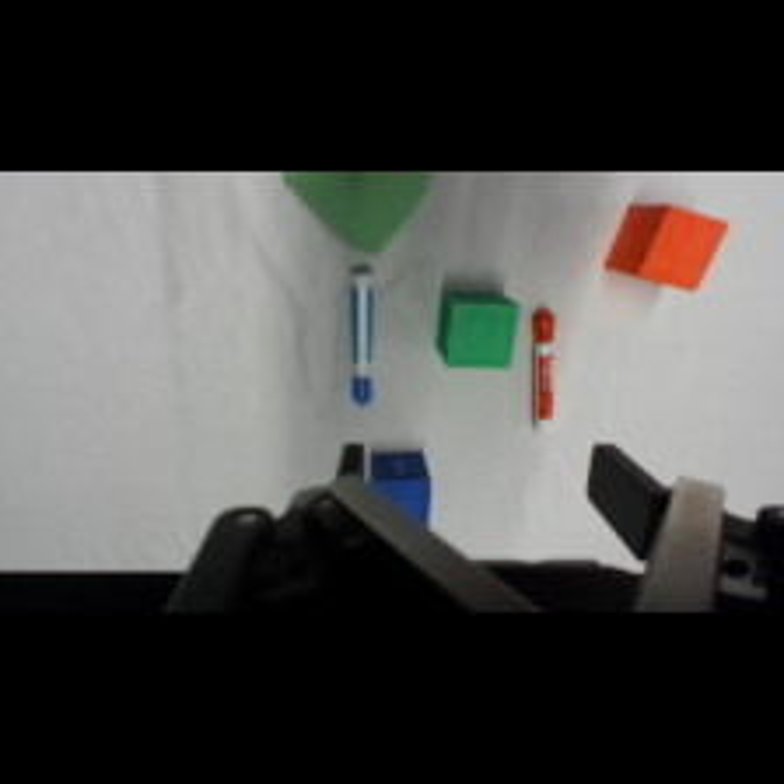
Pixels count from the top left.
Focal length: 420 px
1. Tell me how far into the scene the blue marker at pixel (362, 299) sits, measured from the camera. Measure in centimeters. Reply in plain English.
Along the camera's viewing axis, the blue marker at pixel (362, 299) is 36.4 cm out.
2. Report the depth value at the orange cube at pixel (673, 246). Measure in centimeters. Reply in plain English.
The orange cube at pixel (673, 246) appears at a camera distance of 32.8 cm.
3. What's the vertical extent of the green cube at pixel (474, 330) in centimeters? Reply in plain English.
The green cube at pixel (474, 330) rises 5.0 cm from the table.
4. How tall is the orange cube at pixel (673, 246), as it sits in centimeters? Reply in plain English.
In this pose, the height of the orange cube at pixel (673, 246) is 5.6 cm.
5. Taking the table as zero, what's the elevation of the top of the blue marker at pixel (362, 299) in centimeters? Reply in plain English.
Measured up from the table, the highest point of the blue marker at pixel (362, 299) is at 1.5 cm.
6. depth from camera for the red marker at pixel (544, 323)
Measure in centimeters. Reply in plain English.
The red marker at pixel (544, 323) is at a depth of 38.6 cm.
